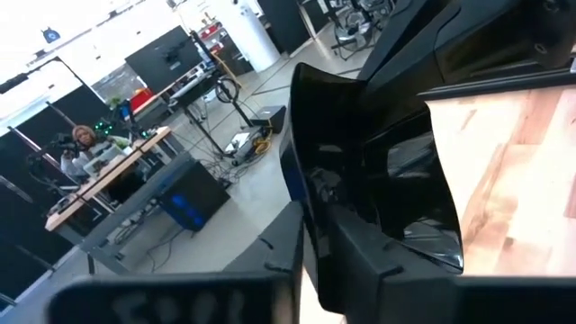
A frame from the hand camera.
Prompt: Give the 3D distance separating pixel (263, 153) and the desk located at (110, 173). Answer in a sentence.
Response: That's roughly 1.5 m.

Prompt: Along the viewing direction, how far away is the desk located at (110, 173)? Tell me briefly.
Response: Close to 2.6 m.

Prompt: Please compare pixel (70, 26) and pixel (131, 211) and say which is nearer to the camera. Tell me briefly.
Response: Should be pixel (131, 211).

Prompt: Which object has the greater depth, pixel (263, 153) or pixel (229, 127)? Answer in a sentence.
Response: Pixel (229, 127) is the farther one.

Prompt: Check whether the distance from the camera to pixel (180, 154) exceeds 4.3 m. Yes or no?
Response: No.

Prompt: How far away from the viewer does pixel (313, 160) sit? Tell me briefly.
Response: 0.1 m or so.

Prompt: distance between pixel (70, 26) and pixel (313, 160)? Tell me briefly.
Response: Somewhere around 5.7 m.

